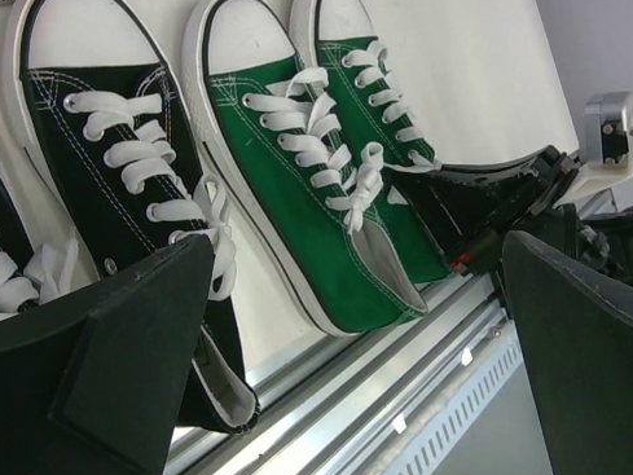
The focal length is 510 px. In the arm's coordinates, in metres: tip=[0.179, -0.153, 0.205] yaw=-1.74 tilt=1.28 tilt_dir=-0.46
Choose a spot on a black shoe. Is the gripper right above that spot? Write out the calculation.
Black shoe: pixel (100, 114)
Going straight down, the gripper lands at: (126, 285)
Error right in the image ≈ -0.041 m
Error up in the image ≈ 0.075 m
Image right, in the arm's axes = (cos(yaw), sin(yaw)) = (cos(-1.74), sin(-1.74)) = (-0.168, -0.986)
Image up, in the arm's axes = (-sin(yaw), cos(yaw)) = (0.986, -0.168)
Move = error right × image right + error up × image up = -0.041 × (-0.168, -0.986) + 0.075 × (0.986, -0.168) = (0.081, 0.028) m
New position = tip + move = (0.179, -0.153) + (0.081, 0.028) = (0.260, -0.125) m
Length of the move = √(0.081² + 0.028²) = 0.086 m
Lined up (within 0.02 m)? 0.086 ≥ 0.02, so no
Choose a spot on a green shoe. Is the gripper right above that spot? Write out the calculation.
Green shoe: pixel (266, 127)
Going straight down, the gripper lands at: (126, 285)
Error right in the image ≈ 0.061 m
Error up in the image ≈ 0.101 m
Image right, in the arm's axes = (cos(yaw), sin(yaw)) = (cos(-1.74), sin(-1.74)) = (-0.168, -0.986)
Image up, in the arm's axes = (-sin(yaw), cos(yaw)) = (0.986, -0.168)
Move = error right × image right + error up × image up = 0.061 × (-0.168, -0.986) + 0.101 × (0.986, -0.168) = (0.089, -0.077) m
New position = tip + move = (0.179, -0.153) + (0.089, -0.077) = (0.268, -0.230) m
Length of the move = √(0.089² + (-0.077)²) = 0.118 m
Lined up (within 0.02 m)? 0.118 ≥ 0.02, so no
